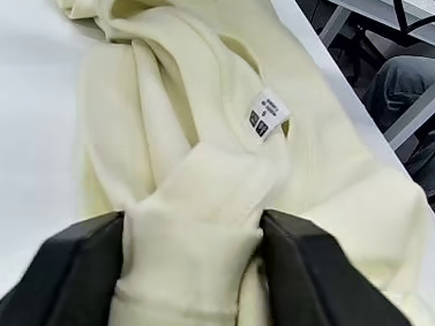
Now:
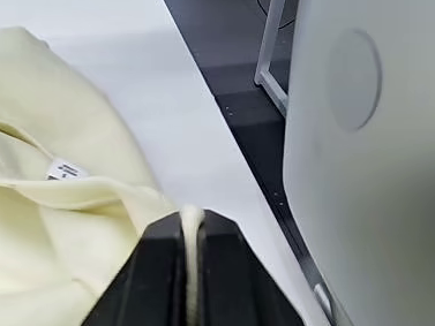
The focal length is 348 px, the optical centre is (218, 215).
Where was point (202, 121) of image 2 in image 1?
[358, 115]
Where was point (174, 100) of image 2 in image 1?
[331, 89]
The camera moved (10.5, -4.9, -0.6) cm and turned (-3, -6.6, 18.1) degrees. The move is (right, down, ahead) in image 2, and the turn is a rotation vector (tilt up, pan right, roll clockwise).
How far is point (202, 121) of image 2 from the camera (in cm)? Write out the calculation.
Match in image 1: (358, 115)
Lens distortion: small
Without the rotation = (358, 115) rotated by (3, 6.6, -18.1) degrees = (365, 41)
Parallax in x = 365 - 202 = 163 px
Pixels from centre = 365 - 218 = 147 px
Depth = (focal length * move right - pixels from centre * move ahead) / parallax = (348 * 10.5 - 147 * (-0.6)) / 163 = (3654 - (-88.2)) / 163 = 3742.2 / 163 = 23.0 cm
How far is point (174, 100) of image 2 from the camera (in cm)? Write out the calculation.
Match in image 1: (331, 89)
Lens distortion: small
Without the rotation = (331, 89) rotated by (3, 6.6, -18.1) degrees = (328, 25)
Parallax in x = 328 - 174 = 154 px
Pixels from centre = 328 - 218 = 110 px
Depth = (focal length * move right - pixels from centre * move ahead) / parallax = (348 * 10.5 - 110 * (-0.6)) / 154 = (3654 - (-66)) / 154 = 3720 / 154 = 24.2 cm
